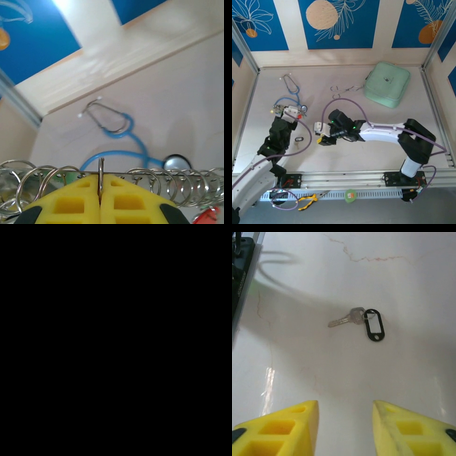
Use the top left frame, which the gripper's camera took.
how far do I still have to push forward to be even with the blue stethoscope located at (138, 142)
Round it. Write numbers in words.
twenty-three centimetres
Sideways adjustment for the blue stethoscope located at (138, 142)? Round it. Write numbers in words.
right by seven centimetres
